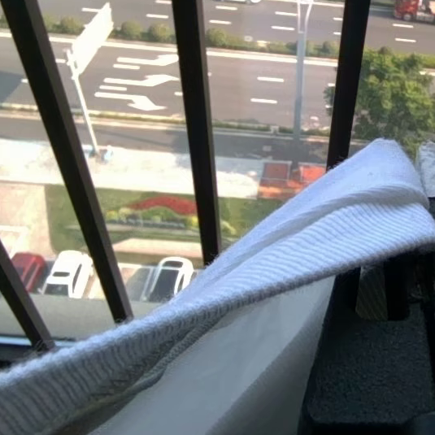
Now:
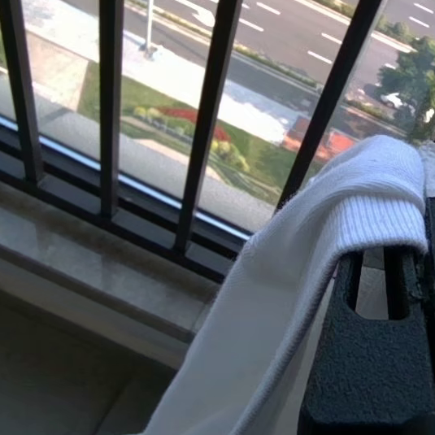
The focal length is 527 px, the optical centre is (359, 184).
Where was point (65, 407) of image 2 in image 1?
out of view
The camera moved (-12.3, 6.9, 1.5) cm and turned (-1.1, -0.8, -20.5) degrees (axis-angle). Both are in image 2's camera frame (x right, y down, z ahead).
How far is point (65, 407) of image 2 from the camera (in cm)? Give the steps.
In image 1: out of view, so can't triangulate
Depth by eye ≈ 79.6 cm
